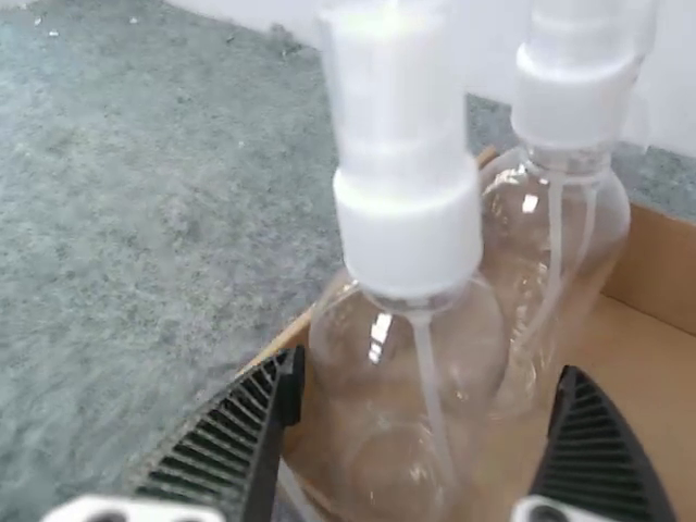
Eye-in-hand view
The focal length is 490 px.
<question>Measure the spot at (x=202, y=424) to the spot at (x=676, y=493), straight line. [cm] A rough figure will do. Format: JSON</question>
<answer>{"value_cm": 16}</answer>
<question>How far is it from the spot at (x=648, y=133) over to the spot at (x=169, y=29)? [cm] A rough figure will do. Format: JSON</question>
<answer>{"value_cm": 40}</answer>
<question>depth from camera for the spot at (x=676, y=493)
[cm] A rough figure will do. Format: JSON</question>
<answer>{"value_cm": 16}</answer>
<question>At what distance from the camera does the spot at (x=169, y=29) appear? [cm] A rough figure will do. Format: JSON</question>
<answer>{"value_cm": 44}</answer>
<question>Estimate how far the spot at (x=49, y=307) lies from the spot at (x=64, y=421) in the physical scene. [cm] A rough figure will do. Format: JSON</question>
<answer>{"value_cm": 6}</answer>
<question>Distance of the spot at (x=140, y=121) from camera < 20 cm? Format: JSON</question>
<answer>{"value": false}</answer>
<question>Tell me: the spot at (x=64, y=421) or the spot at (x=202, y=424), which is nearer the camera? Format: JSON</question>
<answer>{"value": "spot at (x=202, y=424)"}</answer>
